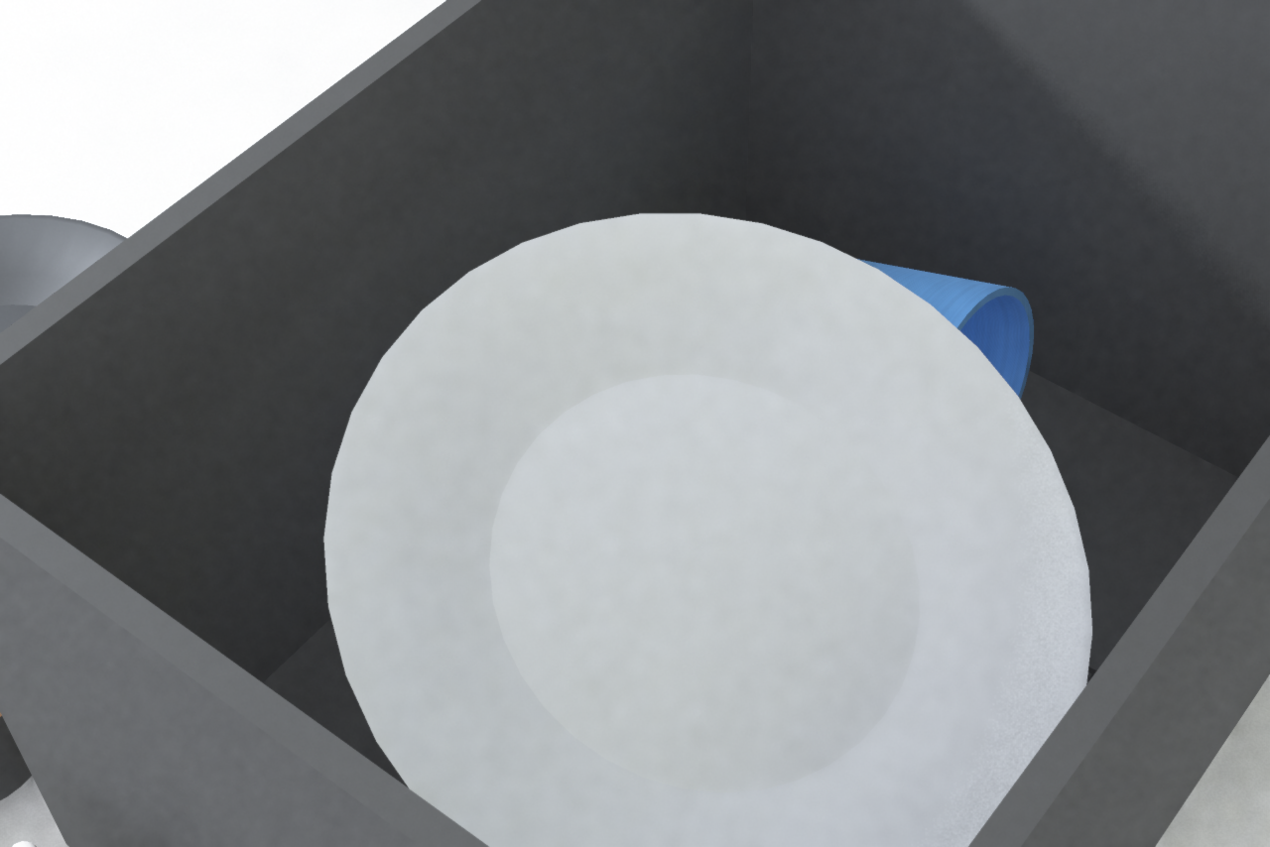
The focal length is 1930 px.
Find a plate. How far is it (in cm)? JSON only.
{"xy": [701, 550], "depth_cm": 62.1}
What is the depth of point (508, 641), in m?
0.594
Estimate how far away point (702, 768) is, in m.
0.590
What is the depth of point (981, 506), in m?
0.641
